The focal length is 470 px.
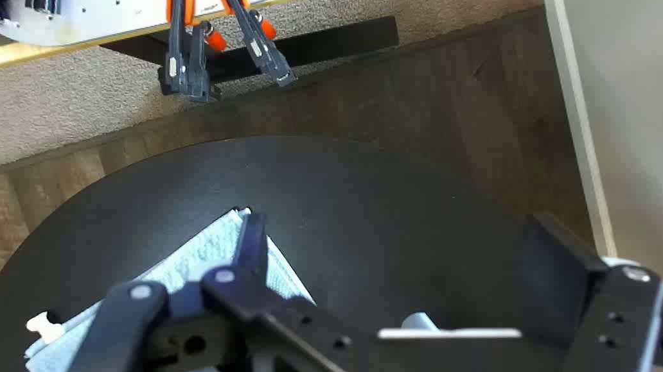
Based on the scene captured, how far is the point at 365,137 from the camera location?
1.391 metres

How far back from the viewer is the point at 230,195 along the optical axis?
653mm

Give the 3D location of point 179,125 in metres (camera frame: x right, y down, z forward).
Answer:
(-0.463, -0.185, 1.417)

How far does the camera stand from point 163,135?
1.424 metres

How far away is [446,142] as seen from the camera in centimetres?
138.0

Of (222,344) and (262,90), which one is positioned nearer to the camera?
(222,344)

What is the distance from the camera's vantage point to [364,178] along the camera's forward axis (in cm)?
63.9

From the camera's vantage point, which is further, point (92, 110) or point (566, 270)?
point (92, 110)

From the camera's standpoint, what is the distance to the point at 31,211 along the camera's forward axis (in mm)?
1474

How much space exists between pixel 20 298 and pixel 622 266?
0.798 meters

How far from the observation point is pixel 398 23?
1.353m

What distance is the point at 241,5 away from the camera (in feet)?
1.666

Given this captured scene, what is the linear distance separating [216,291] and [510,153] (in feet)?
4.565

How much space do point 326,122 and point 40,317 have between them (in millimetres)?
909

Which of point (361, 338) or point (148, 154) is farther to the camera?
point (148, 154)

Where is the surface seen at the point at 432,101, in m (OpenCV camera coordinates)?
(0.289, -0.244, 1.370)

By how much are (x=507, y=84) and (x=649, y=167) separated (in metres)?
0.414

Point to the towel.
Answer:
(204,252)
